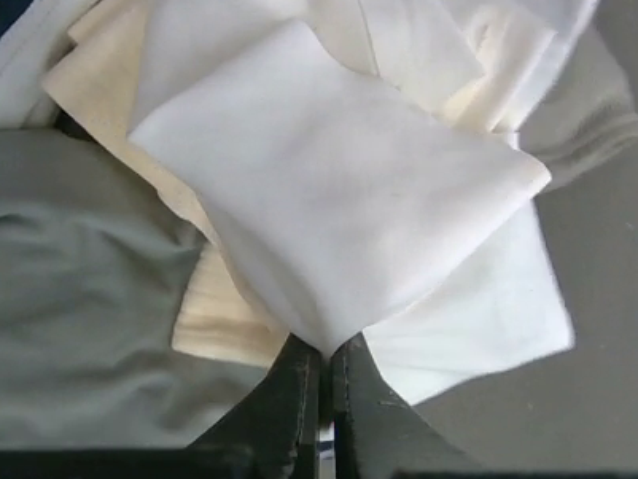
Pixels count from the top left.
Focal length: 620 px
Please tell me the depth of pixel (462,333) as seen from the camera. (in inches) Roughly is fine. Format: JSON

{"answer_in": 7}

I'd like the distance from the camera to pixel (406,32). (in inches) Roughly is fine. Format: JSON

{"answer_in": 6}

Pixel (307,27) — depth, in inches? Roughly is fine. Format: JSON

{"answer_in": 6}

